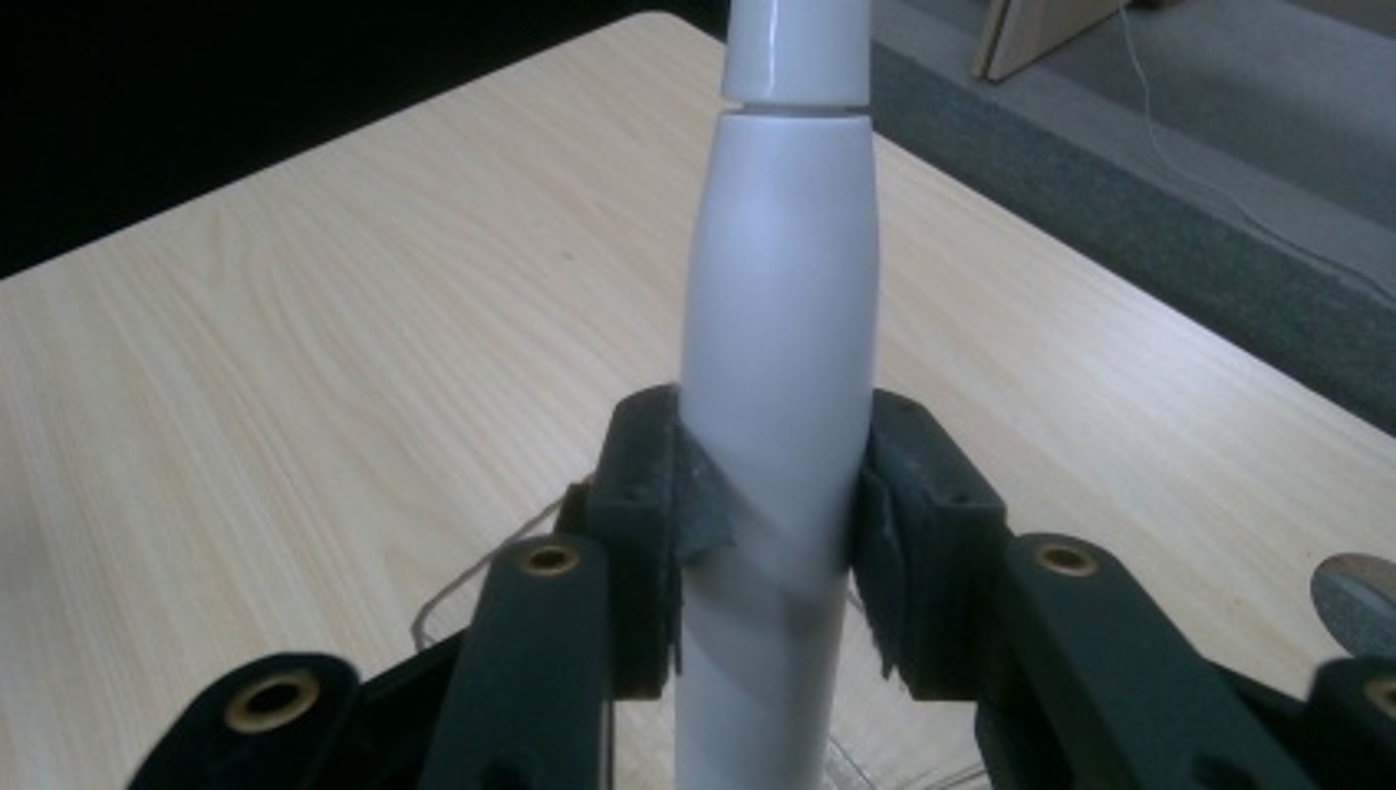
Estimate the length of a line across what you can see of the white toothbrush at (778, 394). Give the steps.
Physical size: about 2.4 cm
Edges: (679, 388), (870, 401)
Size in the image = sqrt((870 - 679)^2 + (401 - 388)^2) = 191 px
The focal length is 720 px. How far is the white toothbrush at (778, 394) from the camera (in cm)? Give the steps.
Depth = focal length * physical size / size in the image = 720 * 2.4 / 191 = 9.0 cm
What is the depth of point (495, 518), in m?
0.294
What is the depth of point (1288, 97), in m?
1.576
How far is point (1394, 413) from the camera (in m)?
1.219
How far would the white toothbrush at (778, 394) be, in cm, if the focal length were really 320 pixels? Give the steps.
Depth = focal length * physical size / size in the image = 320 * 2.4 / 191 = 4.0 cm
